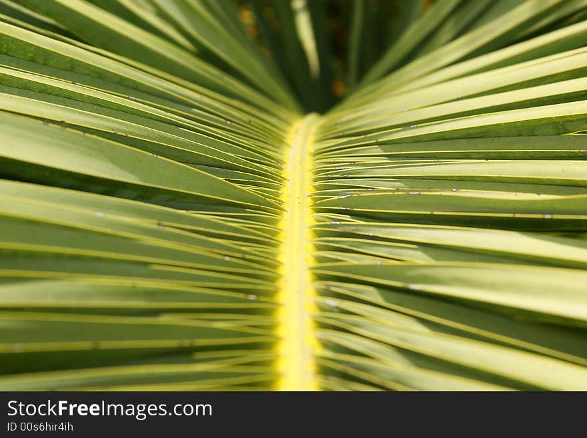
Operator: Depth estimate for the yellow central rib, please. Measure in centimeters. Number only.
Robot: 31.0
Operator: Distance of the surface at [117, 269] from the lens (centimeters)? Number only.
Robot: 27.7
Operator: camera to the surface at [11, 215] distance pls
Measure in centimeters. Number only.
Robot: 26.9
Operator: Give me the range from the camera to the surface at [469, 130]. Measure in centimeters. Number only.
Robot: 34.7
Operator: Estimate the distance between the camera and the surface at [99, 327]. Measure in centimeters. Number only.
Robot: 26.1
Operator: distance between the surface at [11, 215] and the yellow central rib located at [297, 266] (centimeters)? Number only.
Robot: 11.1
